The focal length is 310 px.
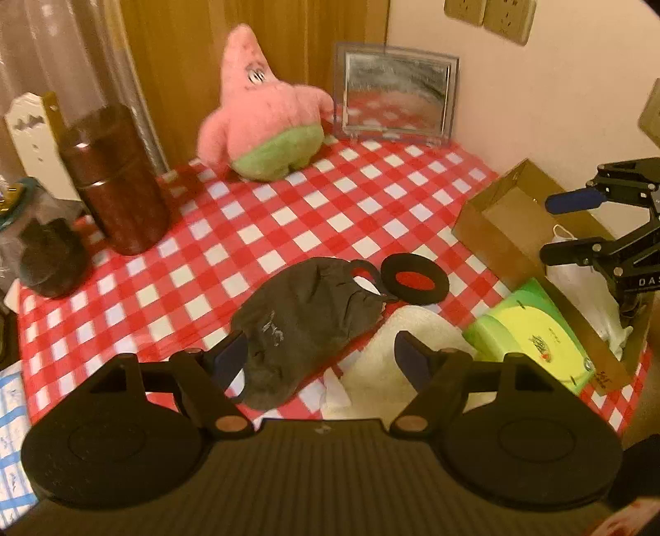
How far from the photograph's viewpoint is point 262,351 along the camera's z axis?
310 mm

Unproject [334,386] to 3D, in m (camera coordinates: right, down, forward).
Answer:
(0.012, 0.118, 0.274)

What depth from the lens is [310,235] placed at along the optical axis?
409mm

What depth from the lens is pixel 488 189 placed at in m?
0.382

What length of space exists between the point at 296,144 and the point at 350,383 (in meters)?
0.325

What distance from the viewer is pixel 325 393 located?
0.298 m

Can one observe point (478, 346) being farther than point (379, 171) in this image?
No

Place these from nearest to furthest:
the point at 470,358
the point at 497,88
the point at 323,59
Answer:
the point at 470,358, the point at 497,88, the point at 323,59

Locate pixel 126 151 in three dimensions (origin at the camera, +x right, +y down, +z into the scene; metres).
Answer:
(-0.236, -0.134, 0.300)

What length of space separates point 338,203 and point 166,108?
0.322 meters

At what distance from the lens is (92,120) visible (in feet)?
0.892

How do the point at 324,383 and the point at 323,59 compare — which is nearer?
the point at 324,383

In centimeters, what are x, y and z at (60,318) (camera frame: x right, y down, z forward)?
(-38.2, 8.2, 32.1)

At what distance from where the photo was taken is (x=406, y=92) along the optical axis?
467mm

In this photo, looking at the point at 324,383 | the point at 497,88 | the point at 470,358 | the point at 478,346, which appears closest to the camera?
the point at 470,358

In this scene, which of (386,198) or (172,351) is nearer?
(172,351)

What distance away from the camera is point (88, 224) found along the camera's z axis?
42.3 centimetres

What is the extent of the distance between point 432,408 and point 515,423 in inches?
0.81

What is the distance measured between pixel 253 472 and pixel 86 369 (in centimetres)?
38.9

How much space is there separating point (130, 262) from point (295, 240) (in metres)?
0.243

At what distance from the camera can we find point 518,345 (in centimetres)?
23.2

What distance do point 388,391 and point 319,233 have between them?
0.741 feet

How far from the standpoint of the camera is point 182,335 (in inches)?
12.95
